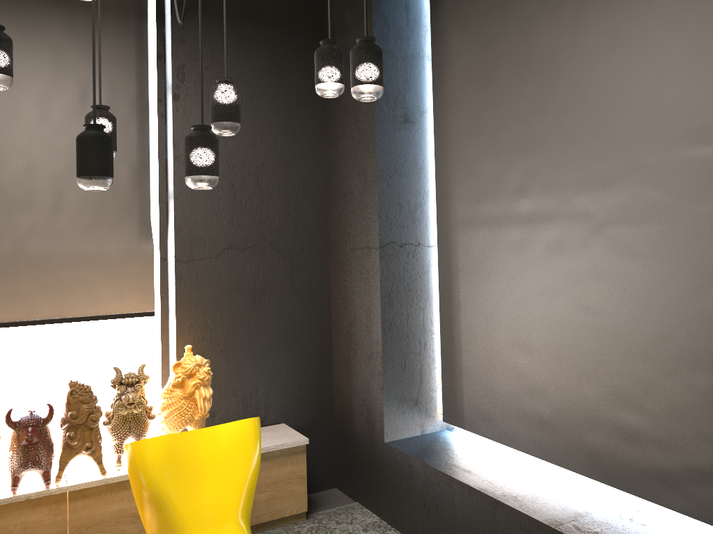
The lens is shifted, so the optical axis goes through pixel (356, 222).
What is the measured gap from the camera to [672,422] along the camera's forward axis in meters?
2.62

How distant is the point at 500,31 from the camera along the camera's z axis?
3514 millimetres

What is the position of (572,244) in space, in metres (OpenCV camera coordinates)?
(1.08, 0.11, 3.07)

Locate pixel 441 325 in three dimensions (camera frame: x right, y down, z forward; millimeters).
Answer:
(556, 669, 4012)

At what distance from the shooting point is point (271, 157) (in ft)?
14.0

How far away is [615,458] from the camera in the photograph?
2863 mm

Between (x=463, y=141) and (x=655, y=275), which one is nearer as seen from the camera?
(x=655, y=275)

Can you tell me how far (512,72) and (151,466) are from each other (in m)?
2.71

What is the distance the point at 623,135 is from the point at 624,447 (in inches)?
56.4

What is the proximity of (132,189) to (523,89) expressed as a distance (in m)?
2.52

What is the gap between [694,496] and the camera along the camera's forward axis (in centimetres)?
253

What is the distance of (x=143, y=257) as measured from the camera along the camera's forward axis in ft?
13.2

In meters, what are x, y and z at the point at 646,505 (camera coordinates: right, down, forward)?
(1.33, 1.30, 2.83)

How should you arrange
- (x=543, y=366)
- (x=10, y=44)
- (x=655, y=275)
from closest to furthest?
(x=10, y=44) < (x=655, y=275) < (x=543, y=366)

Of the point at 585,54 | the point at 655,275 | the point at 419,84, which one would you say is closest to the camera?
the point at 655,275

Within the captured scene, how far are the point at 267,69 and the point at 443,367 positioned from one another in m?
2.35

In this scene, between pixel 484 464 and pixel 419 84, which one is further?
pixel 419 84

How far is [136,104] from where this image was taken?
406 centimetres

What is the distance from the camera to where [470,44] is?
3.75 metres

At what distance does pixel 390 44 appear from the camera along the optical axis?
3.98 metres

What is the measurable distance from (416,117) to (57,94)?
2270 mm

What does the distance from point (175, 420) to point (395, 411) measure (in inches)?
52.2

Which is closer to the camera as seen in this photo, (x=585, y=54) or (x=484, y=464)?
(x=585, y=54)
